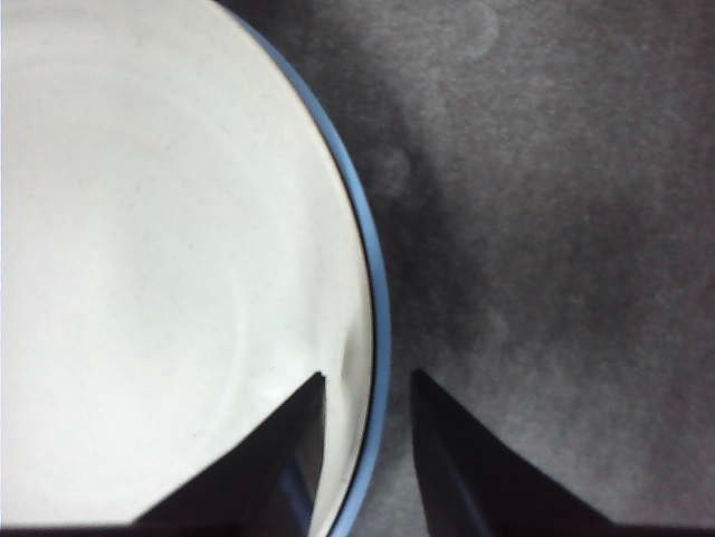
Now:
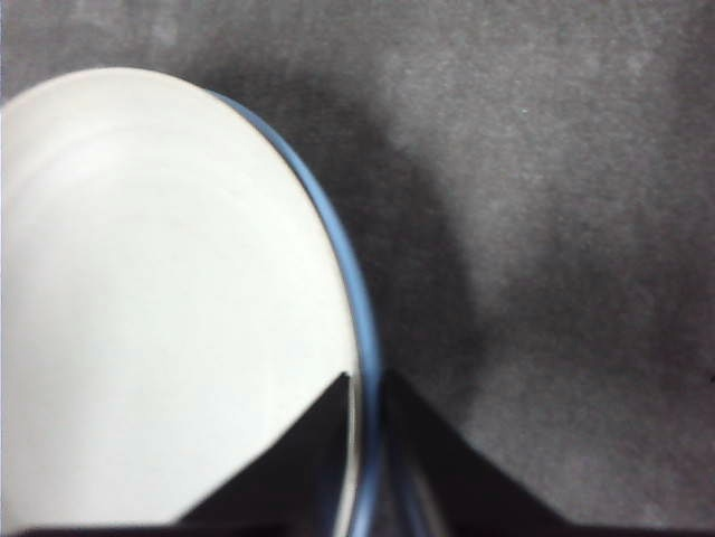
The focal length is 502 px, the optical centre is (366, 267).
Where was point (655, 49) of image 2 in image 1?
out of view
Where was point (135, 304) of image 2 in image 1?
out of view
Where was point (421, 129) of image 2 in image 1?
out of view
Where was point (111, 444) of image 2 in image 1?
out of view
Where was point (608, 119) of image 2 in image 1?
out of view
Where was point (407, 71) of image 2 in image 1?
out of view
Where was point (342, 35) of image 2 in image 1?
out of view
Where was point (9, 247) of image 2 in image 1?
out of view
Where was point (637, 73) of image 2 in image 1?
out of view
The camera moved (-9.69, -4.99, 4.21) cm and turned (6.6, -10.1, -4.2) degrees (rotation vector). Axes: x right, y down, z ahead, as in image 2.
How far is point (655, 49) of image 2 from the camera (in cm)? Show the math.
In image 1: out of view, so can't triangulate
Depth ≈ 13.6 cm
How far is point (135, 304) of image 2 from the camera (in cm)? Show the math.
In image 1: out of view, so can't triangulate
Depth ≈ 16.9 cm
